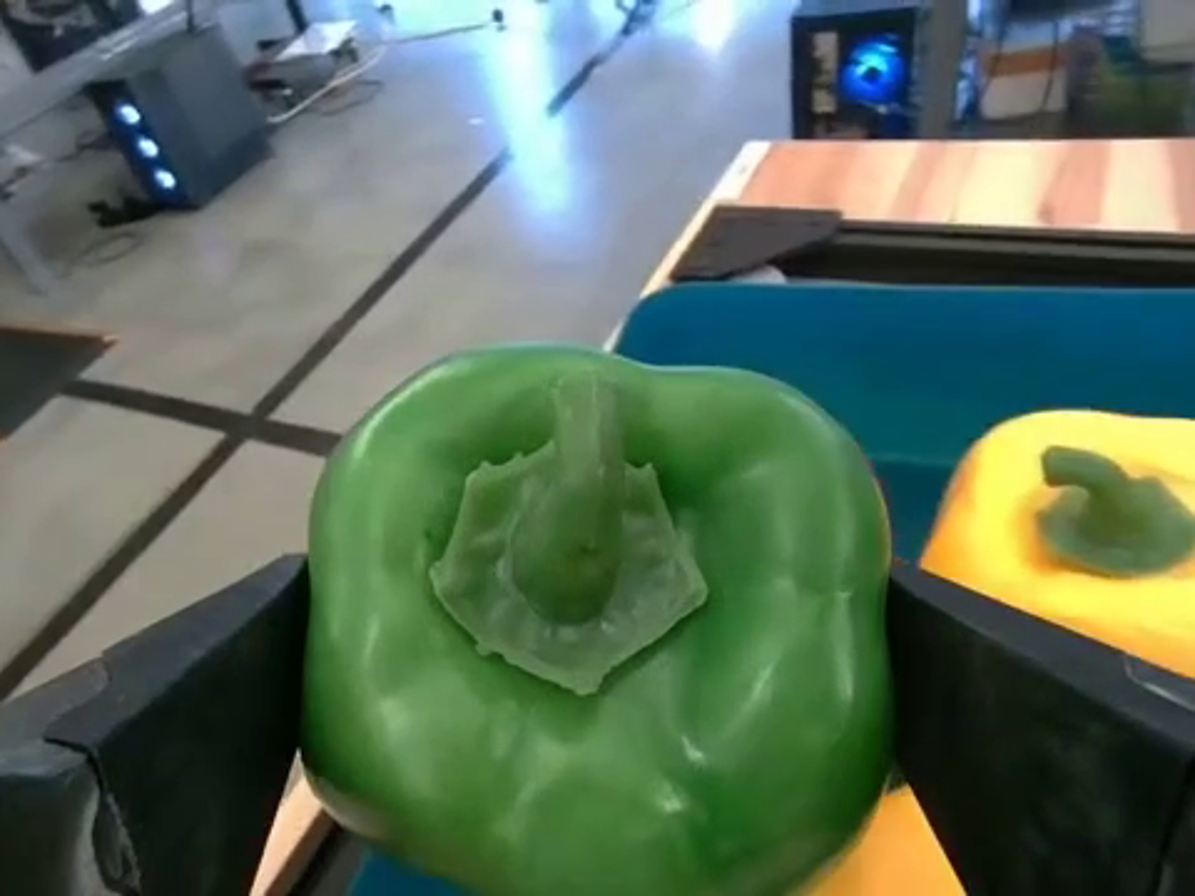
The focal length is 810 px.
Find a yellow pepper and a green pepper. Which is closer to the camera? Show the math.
Yellow pepper: pixel (1089, 548), depth ≈ 15.3 cm
Green pepper: pixel (591, 613), depth ≈ 8.8 cm
Comparison: 8.8 < 15.3
Answer: green pepper
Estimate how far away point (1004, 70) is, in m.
1.58
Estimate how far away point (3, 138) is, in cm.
264.2
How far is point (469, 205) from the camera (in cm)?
245.3
